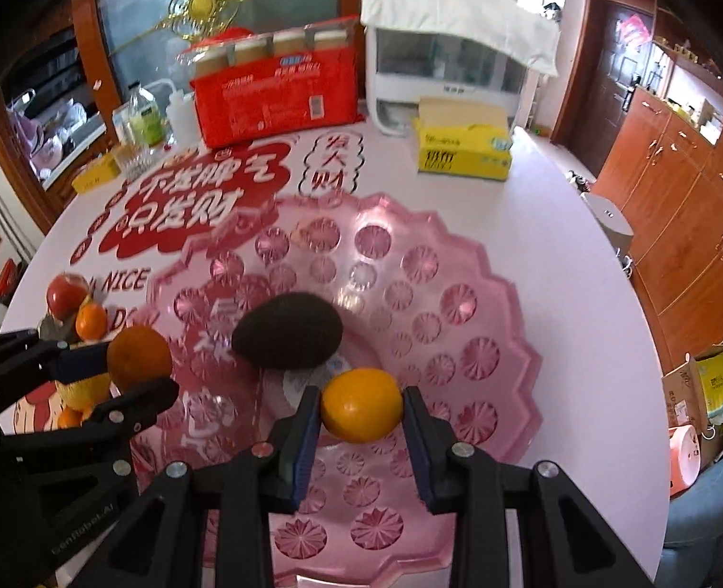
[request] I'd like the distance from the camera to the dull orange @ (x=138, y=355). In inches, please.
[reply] Depth: 4.4 inches.
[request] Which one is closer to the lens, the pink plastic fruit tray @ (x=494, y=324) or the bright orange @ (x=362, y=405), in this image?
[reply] It looks like the bright orange is nearer.
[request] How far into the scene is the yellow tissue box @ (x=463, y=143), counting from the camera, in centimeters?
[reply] That's 33.1 centimeters.
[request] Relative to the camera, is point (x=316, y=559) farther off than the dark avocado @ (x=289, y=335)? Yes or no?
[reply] No.
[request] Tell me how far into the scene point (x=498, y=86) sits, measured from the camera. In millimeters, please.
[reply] The camera is 333 millimeters from point (x=498, y=86).
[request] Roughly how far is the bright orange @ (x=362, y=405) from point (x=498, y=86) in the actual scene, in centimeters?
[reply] It's about 48.8 centimeters.
